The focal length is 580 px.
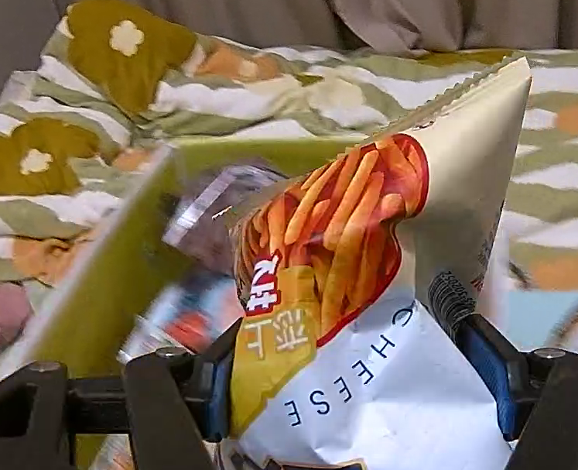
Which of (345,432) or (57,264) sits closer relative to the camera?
(345,432)

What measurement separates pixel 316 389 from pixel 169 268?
0.355 metres

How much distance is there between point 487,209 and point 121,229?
0.311 metres

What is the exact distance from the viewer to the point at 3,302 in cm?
79.4

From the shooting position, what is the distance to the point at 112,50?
117.8 centimetres

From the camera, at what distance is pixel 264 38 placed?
156.6 centimetres

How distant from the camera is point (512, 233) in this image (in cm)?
76.6

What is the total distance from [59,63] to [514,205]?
102.5cm

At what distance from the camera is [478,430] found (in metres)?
0.104

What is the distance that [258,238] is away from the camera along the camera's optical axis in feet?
0.418

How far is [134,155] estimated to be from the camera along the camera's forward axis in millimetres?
1158

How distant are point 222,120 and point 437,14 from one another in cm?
61.2

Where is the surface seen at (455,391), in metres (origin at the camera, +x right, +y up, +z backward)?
(0.032, -0.031, -0.107)

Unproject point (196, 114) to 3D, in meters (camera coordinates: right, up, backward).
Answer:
(-0.196, 0.248, -1.172)

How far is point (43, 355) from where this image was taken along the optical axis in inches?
12.14

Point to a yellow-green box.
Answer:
(103,280)

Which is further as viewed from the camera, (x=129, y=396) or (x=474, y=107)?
(x=474, y=107)

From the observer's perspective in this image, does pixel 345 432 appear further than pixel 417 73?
No
